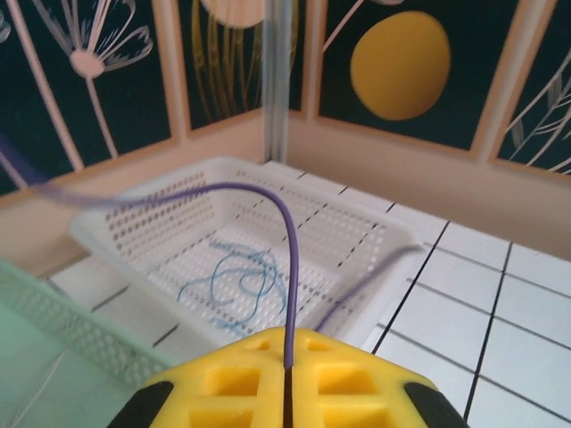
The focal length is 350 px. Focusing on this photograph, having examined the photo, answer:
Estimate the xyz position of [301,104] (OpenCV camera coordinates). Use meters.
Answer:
(0.038, -0.243, 0.770)

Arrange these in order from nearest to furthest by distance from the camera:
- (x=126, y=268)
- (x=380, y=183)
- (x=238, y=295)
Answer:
(x=126, y=268) < (x=238, y=295) < (x=380, y=183)

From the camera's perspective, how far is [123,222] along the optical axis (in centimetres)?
45.3

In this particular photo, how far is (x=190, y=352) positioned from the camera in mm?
380

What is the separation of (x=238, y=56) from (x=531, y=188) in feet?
1.862

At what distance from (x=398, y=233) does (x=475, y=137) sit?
30.2 cm

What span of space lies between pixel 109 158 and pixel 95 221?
0.145 m

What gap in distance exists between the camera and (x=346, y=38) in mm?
652

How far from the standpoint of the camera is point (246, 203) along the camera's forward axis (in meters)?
0.563

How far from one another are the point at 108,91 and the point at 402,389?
546mm

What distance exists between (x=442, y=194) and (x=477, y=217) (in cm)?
7.2

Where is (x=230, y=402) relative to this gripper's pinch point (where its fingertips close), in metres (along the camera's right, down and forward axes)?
(-0.010, -0.002, -0.034)

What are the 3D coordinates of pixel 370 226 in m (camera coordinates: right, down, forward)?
(0.109, 0.014, 0.445)

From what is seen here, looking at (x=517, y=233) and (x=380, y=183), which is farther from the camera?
(x=380, y=183)

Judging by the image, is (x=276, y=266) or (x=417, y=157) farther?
(x=417, y=157)

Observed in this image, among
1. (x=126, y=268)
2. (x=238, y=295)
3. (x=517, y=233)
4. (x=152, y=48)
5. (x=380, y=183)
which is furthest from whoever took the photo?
(x=380, y=183)

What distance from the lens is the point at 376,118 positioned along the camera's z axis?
2.245ft

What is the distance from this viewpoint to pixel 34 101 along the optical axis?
42.2cm

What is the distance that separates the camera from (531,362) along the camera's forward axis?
384mm

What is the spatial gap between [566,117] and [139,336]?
65.4 centimetres

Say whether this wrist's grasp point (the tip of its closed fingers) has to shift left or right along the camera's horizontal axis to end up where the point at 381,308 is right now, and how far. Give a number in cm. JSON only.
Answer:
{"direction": "right", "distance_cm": 8.5}

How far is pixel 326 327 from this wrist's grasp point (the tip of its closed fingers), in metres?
0.336

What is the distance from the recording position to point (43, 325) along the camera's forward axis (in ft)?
1.250

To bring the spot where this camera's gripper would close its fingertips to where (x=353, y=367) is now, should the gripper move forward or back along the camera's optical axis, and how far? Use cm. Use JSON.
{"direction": "back", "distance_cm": 2.2}

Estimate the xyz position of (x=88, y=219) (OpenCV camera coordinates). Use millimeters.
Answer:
(-231, 4, 415)

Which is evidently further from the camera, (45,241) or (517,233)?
(517,233)

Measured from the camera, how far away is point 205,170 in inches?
21.38
